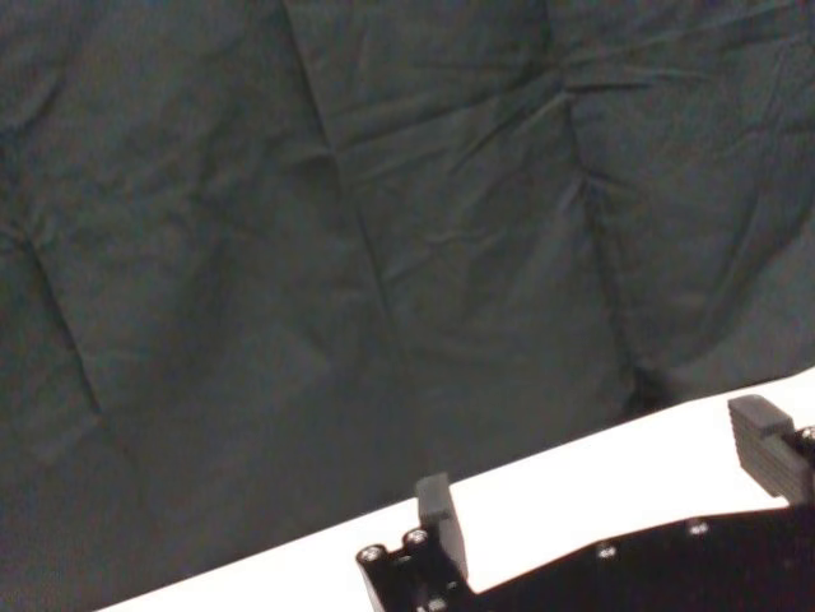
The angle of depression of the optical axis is 10 deg.
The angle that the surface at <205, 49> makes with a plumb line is 3 deg.
